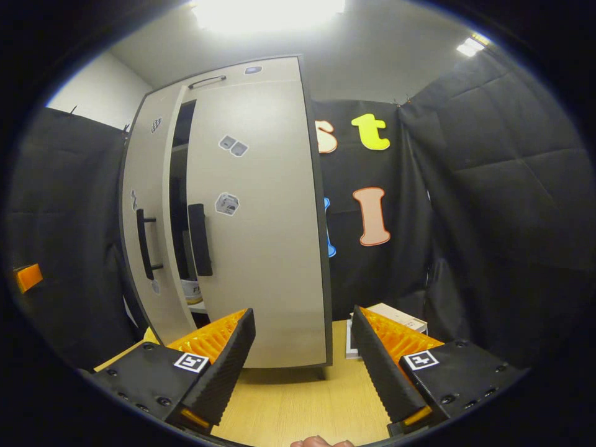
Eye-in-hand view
**Please report the distance between the lens and pixel 245,168. Report lengths in centimetres.**
31.7 cm.

**Depth reading at pixel 240,134? Report lengths in centimetres.**
31.5 cm.

**Work out how far pixel 415,205 is from the camera's viewpoint. Report lengths in centimetres.**
88.0 cm.

**Quick sanity check: pixel 222,171 more than 20 cm out from the camera? Answer yes or no.**
Yes.

**Give the depth of pixel 332,108 relative to the camera. Report lengths in centimetres.**
91.6 cm.

**Find the distance between pixel 440,278 and the camera. Report lengths in centimetres.**
76.3 cm.

**I want to know how far pixel 440,278 is from pixel 245,168. Report lengths in centimetres.**
101.1 cm.

